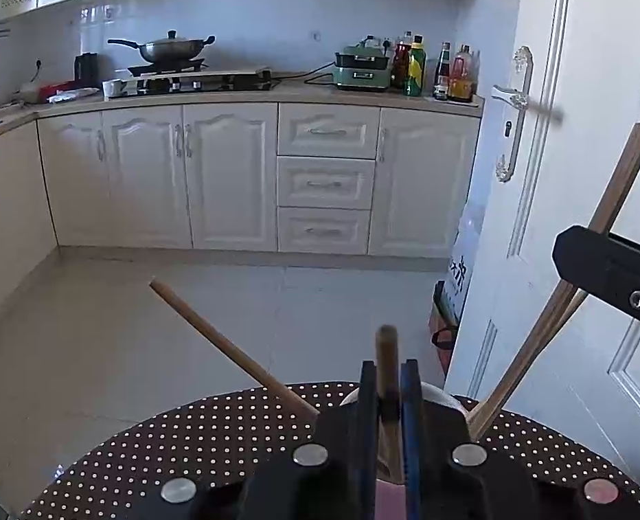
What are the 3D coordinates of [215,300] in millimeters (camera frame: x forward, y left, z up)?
(1687, 424, -160)

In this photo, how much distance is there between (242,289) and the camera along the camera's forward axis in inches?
69.43

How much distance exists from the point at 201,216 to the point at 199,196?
0.095 meters

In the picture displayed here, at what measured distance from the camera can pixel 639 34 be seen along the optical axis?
350 millimetres

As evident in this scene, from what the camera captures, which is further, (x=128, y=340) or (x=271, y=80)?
(x=271, y=80)

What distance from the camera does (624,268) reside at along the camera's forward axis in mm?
95

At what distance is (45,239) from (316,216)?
139.4 centimetres

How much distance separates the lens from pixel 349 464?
3.14 inches

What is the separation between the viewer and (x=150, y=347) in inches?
56.27

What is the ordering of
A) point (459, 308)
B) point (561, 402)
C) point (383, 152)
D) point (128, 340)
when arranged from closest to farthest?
point (561, 402)
point (459, 308)
point (128, 340)
point (383, 152)

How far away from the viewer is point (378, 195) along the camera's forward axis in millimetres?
1774

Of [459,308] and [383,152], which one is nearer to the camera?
[459,308]

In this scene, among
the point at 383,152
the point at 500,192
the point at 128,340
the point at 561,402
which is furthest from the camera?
the point at 383,152

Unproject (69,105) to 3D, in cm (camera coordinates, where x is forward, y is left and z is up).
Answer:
(163.1, 119.2, 70.0)

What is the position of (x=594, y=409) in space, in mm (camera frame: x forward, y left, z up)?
(468, -368, -208)

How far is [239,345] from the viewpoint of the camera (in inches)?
57.56

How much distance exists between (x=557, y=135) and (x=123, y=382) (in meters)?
1.381

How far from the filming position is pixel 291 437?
0.338 m

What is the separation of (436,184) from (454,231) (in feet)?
0.811

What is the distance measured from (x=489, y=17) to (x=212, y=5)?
132.4 cm

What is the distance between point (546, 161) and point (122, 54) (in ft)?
7.173

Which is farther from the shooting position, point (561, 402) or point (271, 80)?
point (271, 80)

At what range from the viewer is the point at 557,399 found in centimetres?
56.1
